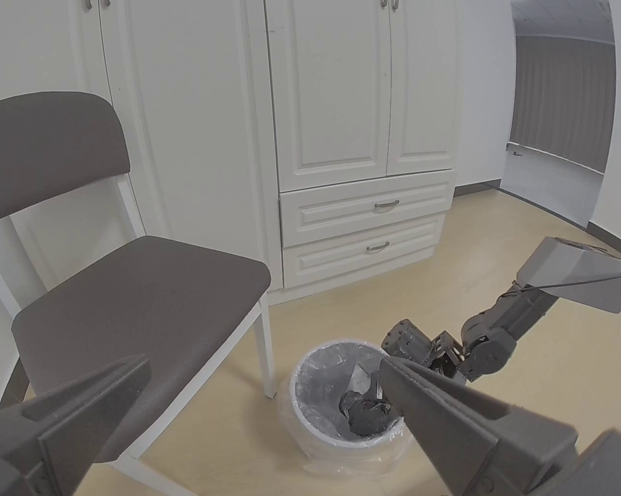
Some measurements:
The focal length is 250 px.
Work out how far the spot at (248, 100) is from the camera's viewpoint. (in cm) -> 56.7 cm
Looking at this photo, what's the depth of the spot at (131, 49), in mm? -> 382 mm
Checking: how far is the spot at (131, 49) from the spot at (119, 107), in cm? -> 14.3 cm
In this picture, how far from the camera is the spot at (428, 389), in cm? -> 6.6 cm
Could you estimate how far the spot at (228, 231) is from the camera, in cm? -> 72.0 cm
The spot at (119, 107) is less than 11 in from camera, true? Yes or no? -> no
